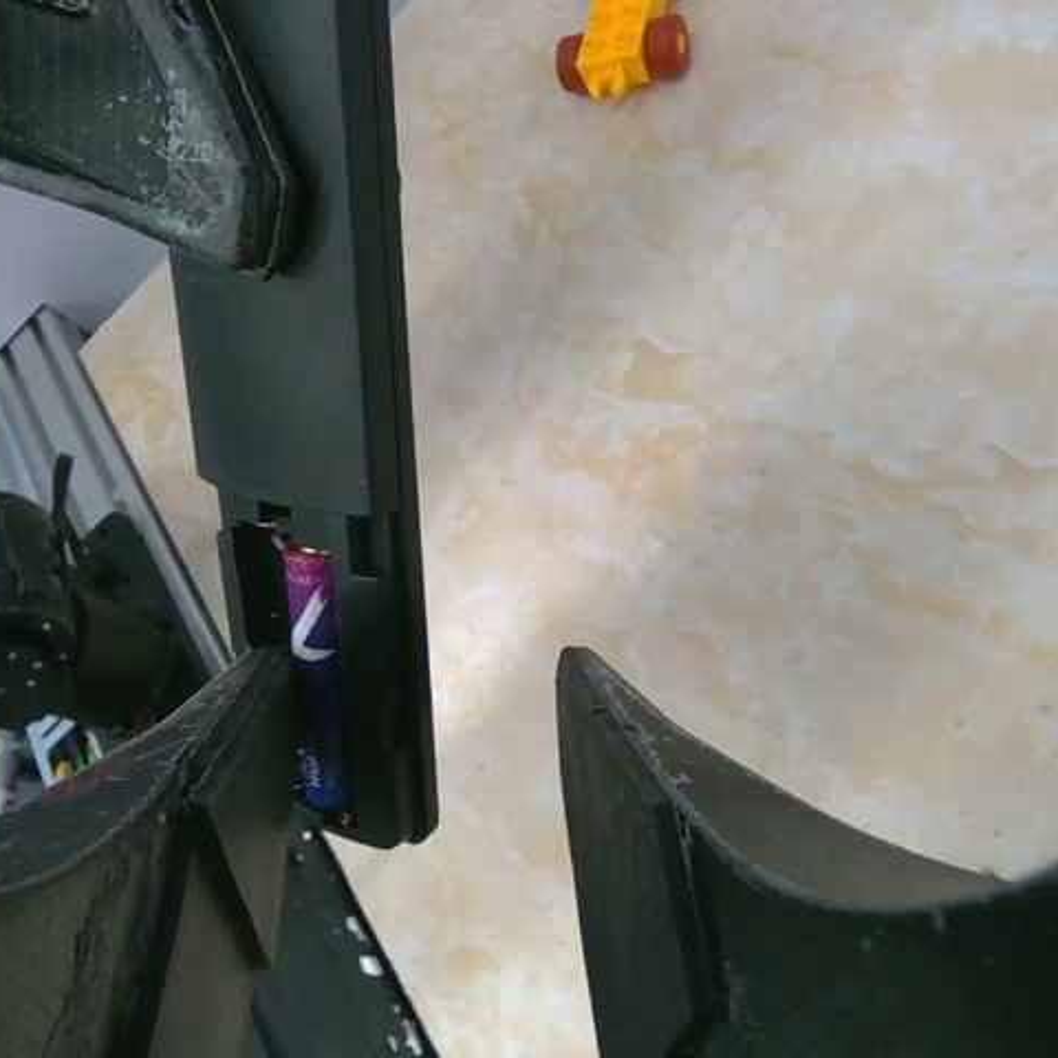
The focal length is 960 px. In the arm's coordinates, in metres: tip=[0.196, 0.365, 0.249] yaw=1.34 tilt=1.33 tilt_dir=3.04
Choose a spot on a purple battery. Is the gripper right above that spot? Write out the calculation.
Purple battery: pixel (314, 684)
Going straight down, the gripper lands at: (422, 666)
Gap right in the image ≈ -0.011 m
Gap up in the image ≈ -0.005 m
Image right, in the arm's axes = (cos(yaw), sin(yaw)) = (cos(1.34), sin(1.34)) = (0.229, 0.973)
Image up, in the arm's axes = (-sin(yaw), cos(yaw)) = (-0.973, 0.229)
Move = gap right × image right + gap up × image up = -0.011 × (0.229, 0.973) + (-0.005) × (-0.973, 0.229) = (0.002, -0.012) m
New position = tip + move = (0.196, 0.365) + (0.002, -0.012) = (0.198, 0.353) m
Length of the move = √(0.002² + (-0.012)²) = 0.012 m
Lined up (within 0.02 m)? 0.012 < 0.02, so yes
